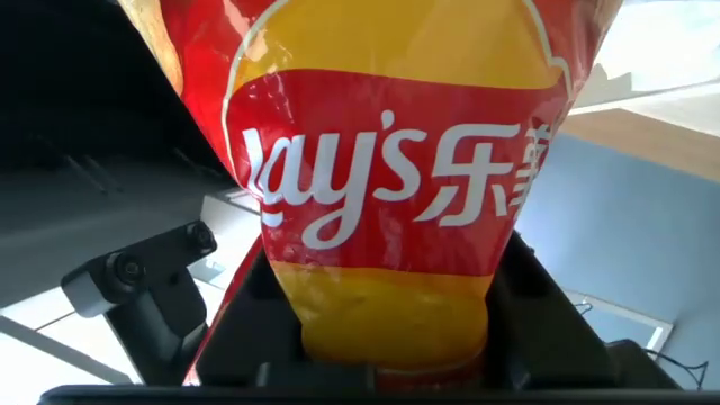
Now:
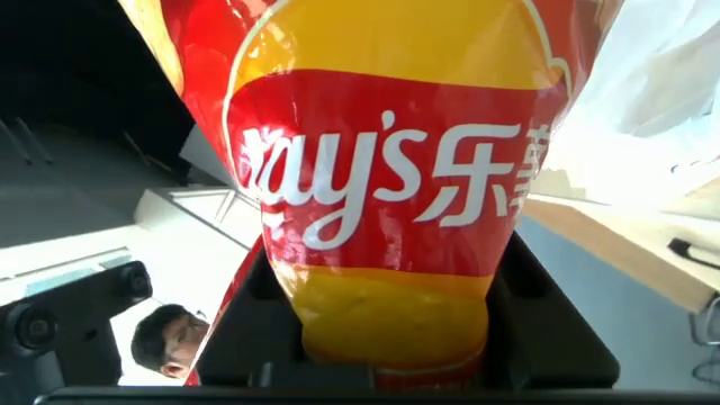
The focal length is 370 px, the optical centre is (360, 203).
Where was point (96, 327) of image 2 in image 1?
[176, 272]
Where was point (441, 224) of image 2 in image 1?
moved
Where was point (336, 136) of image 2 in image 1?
moved
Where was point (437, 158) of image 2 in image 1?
moved
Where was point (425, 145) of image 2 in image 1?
moved
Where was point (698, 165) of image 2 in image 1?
out of view
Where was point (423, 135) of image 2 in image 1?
moved
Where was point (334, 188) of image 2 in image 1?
moved
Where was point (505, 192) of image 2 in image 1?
on the gripper
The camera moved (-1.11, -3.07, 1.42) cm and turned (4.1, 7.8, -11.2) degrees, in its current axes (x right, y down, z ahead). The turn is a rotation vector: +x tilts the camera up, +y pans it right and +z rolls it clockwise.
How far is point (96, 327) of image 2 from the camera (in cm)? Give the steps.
In image 1: (176, 272)
Lens distortion: small
Corrected for the turn = (176, 272) rotated by (-4.1, -7.8, 11.2) degrees = (91, 261)
Disparity in y = 261 - 327 = -66 px
Pixels from centre = 261 - 203 = 58 px
Depth = (focal length × move down - pixels from centre × move ahead) / disparity = (370 × (-3.07) - 58 × 1.42) / (-66) = (-1135.9 - 82.36) / (-66) = -1218.26 / (-66) = 18.5 cm
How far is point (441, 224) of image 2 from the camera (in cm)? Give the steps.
In image 1: it moved, so can't triangulate
Depth ≈ 6.3 cm
